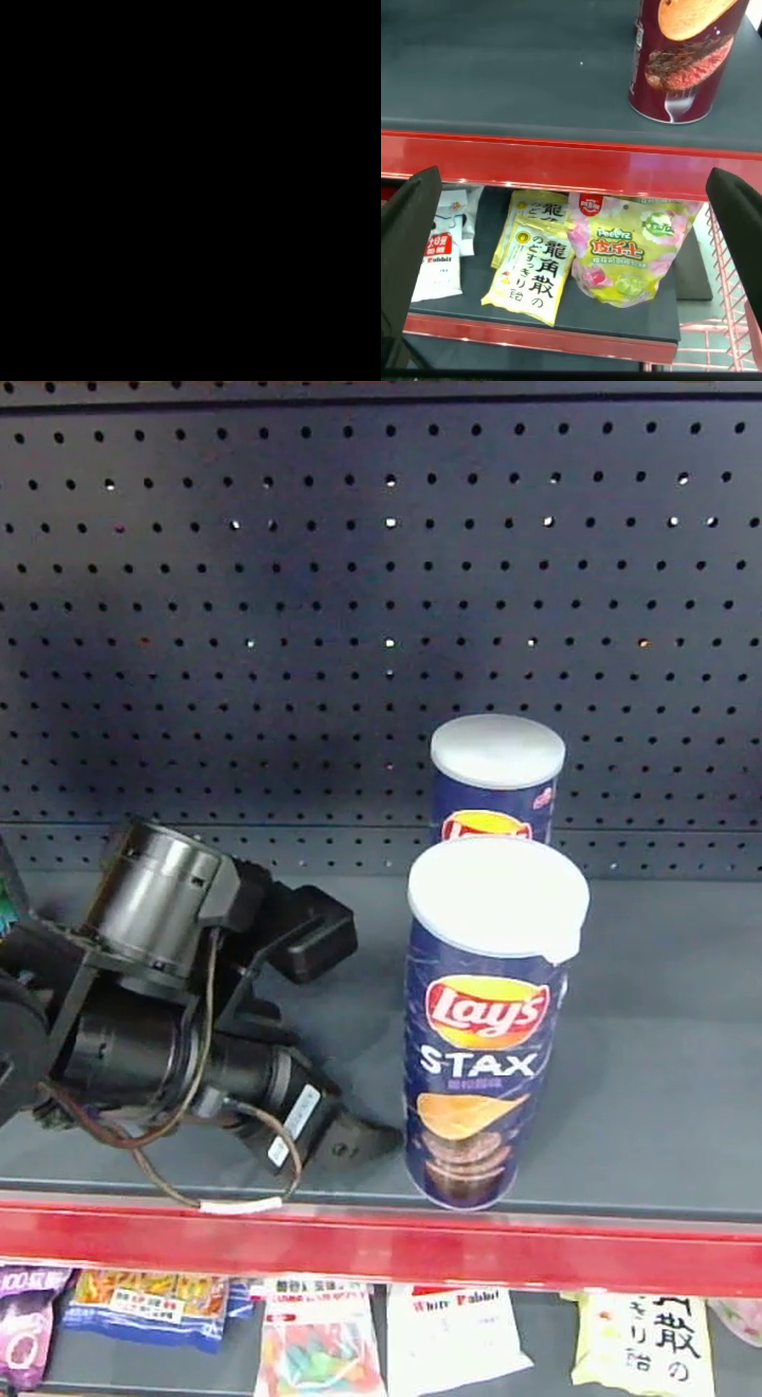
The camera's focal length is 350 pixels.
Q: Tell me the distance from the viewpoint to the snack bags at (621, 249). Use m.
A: Approx. 0.521 m
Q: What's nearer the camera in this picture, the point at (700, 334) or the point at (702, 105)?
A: The point at (702, 105)
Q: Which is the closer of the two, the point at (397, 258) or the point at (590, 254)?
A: The point at (397, 258)
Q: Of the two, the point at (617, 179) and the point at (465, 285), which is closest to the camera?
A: The point at (617, 179)
